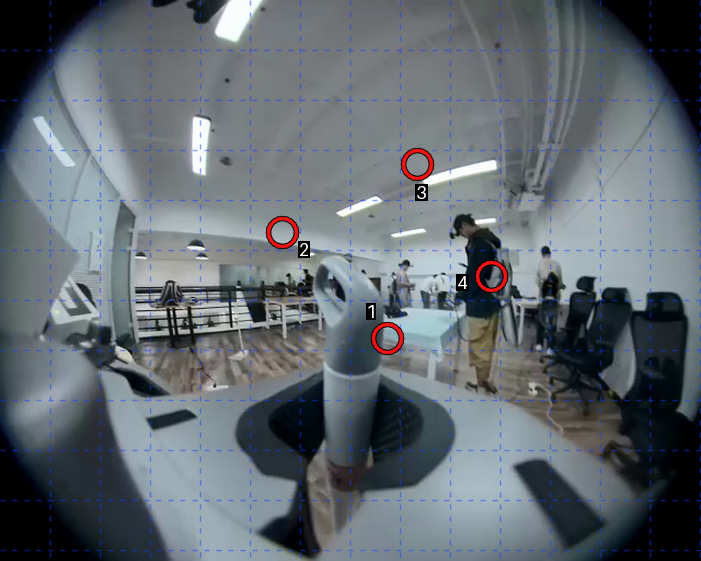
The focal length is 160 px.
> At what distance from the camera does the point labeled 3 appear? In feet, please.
9.5
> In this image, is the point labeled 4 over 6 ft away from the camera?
No.
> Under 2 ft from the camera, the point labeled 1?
No.
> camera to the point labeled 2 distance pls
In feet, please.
12.9
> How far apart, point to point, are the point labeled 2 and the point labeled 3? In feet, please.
11.6
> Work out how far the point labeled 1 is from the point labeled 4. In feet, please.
3.2
